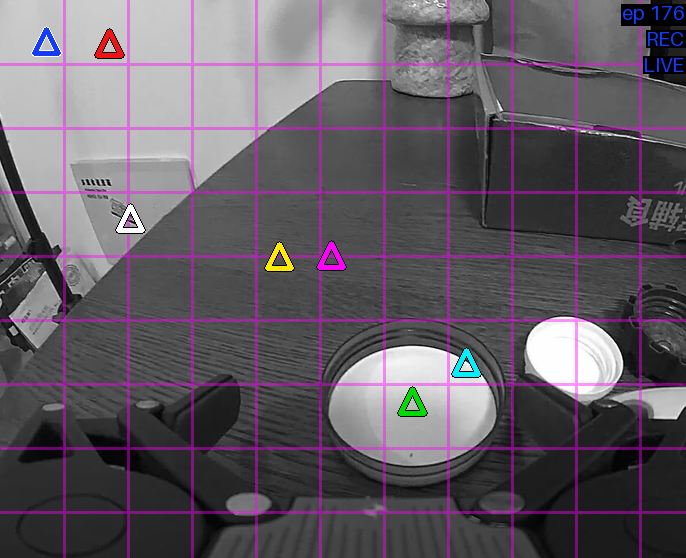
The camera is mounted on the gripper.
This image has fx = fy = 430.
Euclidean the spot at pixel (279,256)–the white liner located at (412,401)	5.1 inches
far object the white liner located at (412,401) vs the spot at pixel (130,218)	the spot at pixel (130,218)
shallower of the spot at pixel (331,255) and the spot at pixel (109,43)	the spot at pixel (331,255)
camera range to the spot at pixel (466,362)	6.5 inches
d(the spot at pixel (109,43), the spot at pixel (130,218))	16.9 inches
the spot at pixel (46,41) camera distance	29.1 inches
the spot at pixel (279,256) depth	10.0 inches
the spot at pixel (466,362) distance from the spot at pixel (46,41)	44.5 inches
